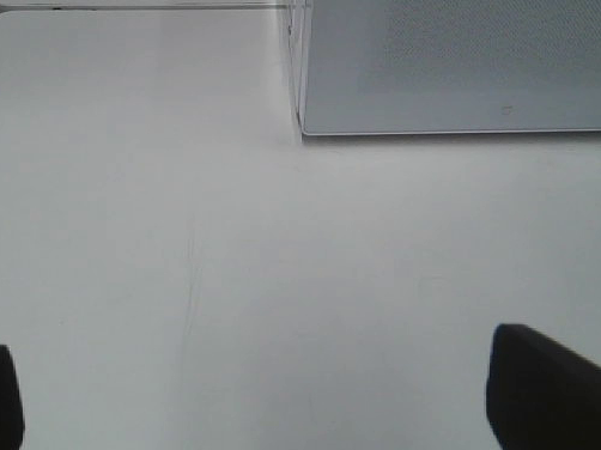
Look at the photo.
Check whether the microwave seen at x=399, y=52 sits less than 800 mm away from the jaw tips.
Yes.

